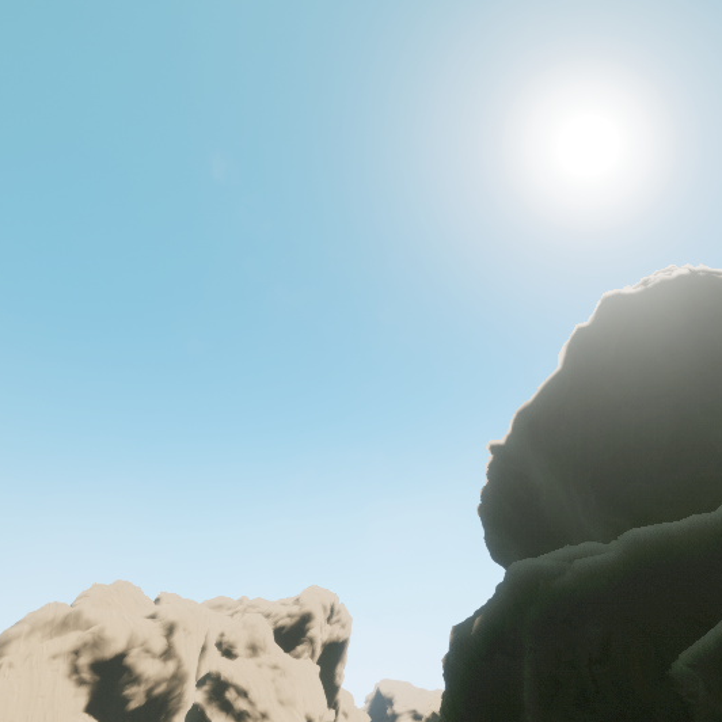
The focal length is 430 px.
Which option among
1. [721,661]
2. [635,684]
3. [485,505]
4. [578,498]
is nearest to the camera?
[721,661]

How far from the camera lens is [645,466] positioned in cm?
3547

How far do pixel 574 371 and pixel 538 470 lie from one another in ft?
35.8

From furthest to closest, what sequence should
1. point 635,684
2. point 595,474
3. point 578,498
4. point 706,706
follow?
point 578,498, point 595,474, point 635,684, point 706,706

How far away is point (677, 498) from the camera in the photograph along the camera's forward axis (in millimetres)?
33369

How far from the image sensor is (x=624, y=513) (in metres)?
35.0

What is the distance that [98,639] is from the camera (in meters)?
73.3

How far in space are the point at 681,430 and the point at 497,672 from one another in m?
23.1

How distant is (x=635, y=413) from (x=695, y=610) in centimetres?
1947

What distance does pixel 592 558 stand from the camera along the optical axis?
23302 millimetres

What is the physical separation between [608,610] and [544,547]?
27009mm

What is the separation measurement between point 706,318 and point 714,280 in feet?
14.3

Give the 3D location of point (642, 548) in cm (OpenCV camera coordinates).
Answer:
(1379, 920, 2258)

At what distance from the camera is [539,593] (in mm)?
23415

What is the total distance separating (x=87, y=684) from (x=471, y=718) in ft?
242

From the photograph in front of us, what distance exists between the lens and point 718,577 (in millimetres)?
21285

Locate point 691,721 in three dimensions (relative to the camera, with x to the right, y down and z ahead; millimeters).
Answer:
(12838, 14035, 18300)

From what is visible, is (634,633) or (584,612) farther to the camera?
(584,612)

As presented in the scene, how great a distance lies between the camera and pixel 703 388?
114ft

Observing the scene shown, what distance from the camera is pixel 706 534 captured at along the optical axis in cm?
2205

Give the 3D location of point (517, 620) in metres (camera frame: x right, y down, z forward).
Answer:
(8.18, 13.66, 24.00)

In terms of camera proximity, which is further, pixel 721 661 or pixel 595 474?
pixel 595 474

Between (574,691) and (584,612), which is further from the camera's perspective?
(584,612)
